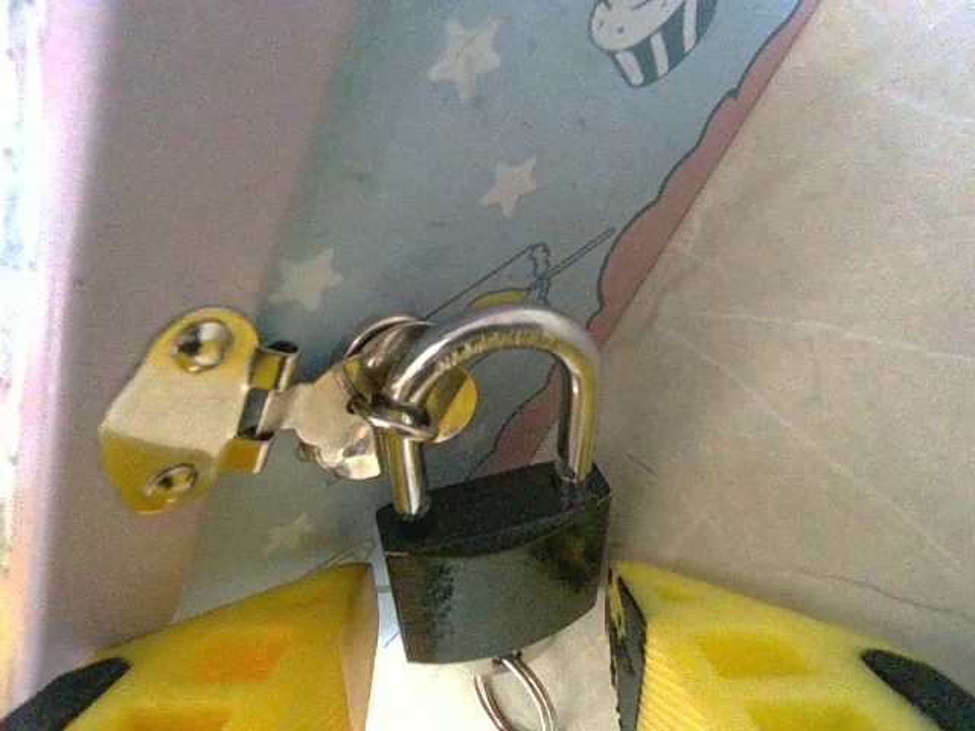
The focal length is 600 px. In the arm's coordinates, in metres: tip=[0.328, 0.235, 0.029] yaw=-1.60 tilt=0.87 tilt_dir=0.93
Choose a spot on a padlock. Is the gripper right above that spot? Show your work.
Padlock: at (489, 555)
Going straight down, the gripper lands at: (489, 593)
Error right in the image ~ 0.009 m
Error up in the image ~ 0.010 m
Image right, in the arm's axes = (cos(yaw), sin(yaw)) = (cos(-1.60), sin(-1.60)) = (-0.029, -1.000)
Image up, in the arm's axes = (-sin(yaw), cos(yaw)) = (1.000, -0.029)
Move = error right * image right + error up * image up = 0.009 * (-0.029, -1.000) + 0.010 * (1.000, -0.029) = (0.010, -0.009) m
Goal = tip + move = (0.328, 0.235) + (0.010, -0.009) = (0.338, 0.226) m
Length of the move = sqrt(0.010**2 + (-0.009)**2) = 0.013 m
Lined up (within 0.02 m)? 0.013 < 0.02, so yes
